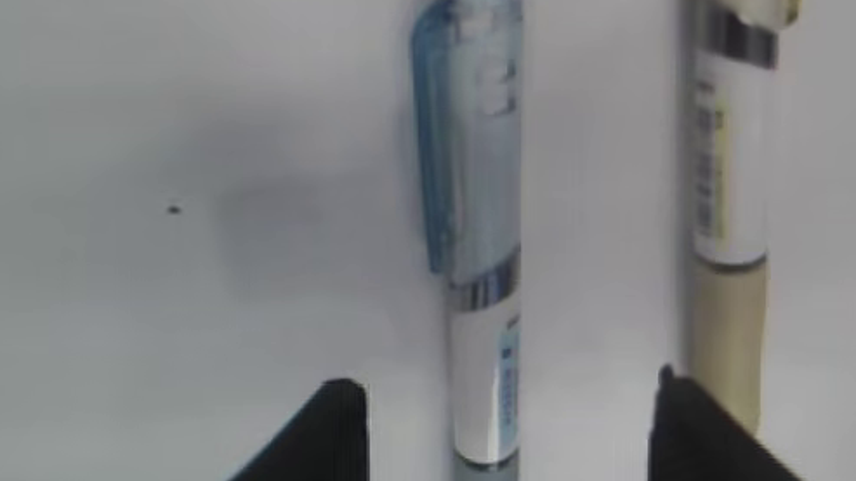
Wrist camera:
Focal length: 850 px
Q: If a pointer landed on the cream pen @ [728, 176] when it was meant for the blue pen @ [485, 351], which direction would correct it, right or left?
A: Left
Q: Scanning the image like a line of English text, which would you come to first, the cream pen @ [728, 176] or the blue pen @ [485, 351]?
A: The blue pen
